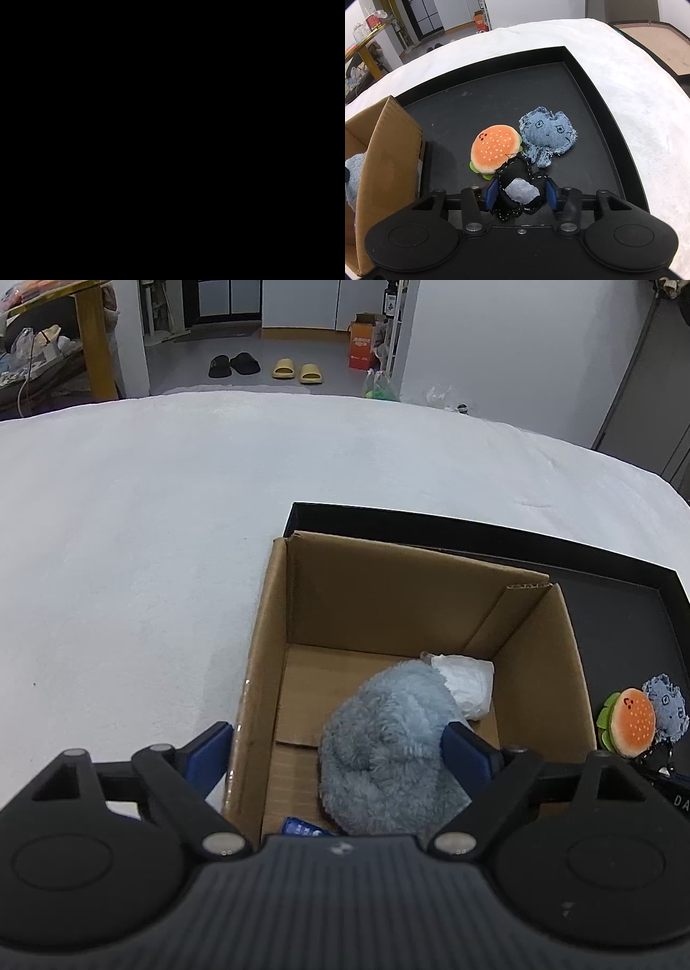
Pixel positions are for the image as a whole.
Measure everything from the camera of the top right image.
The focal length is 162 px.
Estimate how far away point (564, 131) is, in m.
0.166
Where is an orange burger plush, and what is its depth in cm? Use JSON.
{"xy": [495, 148], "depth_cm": 15.4}
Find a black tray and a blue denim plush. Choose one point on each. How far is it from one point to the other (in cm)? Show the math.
Black tray: at (585, 86), depth: about 19.8 cm
Blue denim plush: at (550, 136), depth: about 16.6 cm
Offset across the image: about 9.1 cm
Depth offset = 19.8 - 16.6 = 3.2 cm
Straight-line distance = sqrt(offset across the image^2 + depth offset^2) = sqrt(9.1^2 + 3.2^2) = 9.6 cm
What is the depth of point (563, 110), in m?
0.201
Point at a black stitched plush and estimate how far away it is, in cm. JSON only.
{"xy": [513, 170], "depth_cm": 13.5}
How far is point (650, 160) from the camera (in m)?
0.147
